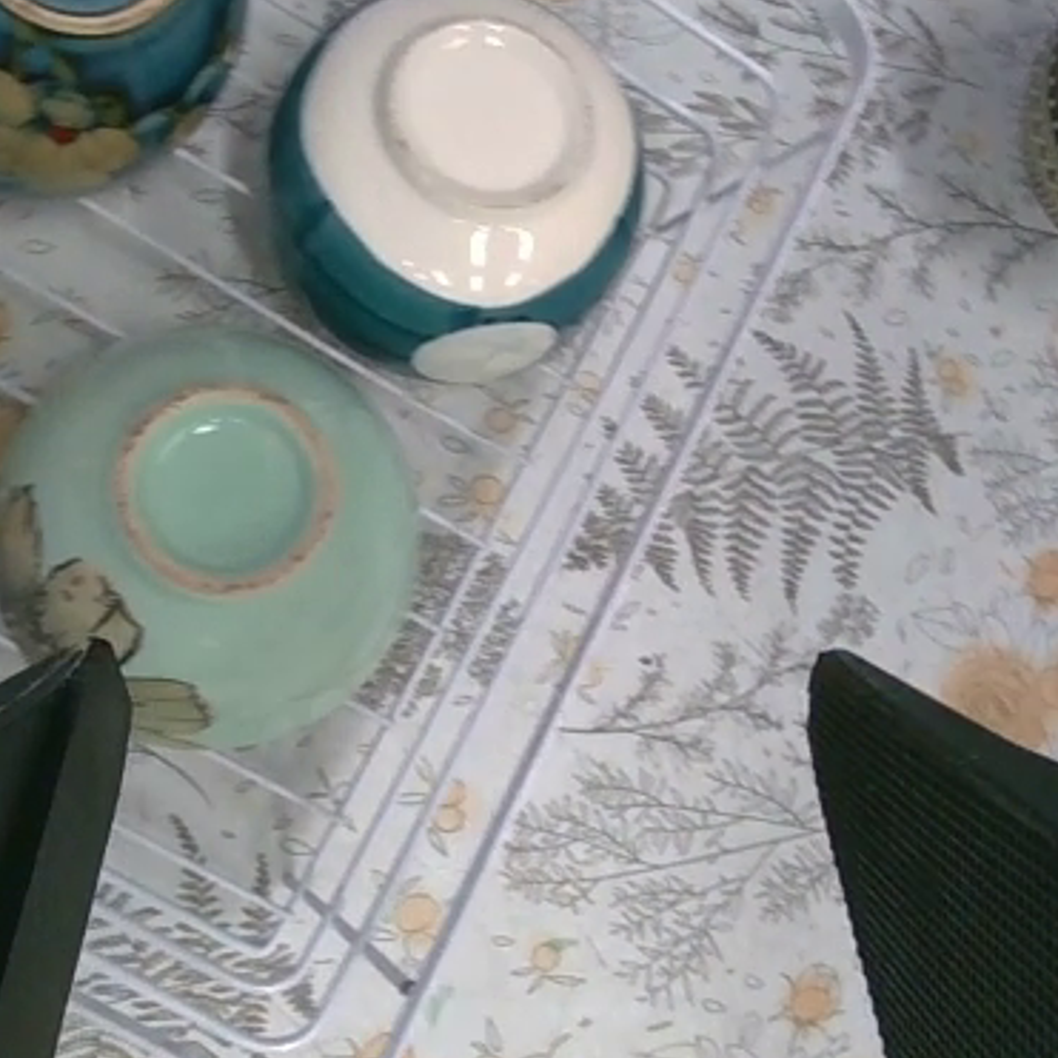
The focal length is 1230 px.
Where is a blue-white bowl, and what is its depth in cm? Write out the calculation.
Position in the image: (457, 189)
Edge pixels: (318, 47), (586, 315)
Apparent size = √((586 - 318)² + (315 - 47)²) = 379 px
Physical size ≈ 10.2 cm
Distance = focal length × physical size / apparent size = 1230 × 10.2 / 379 = 33.1 cm
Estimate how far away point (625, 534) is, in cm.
40.7
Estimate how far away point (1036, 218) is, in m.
0.470
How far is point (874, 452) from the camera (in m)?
0.434
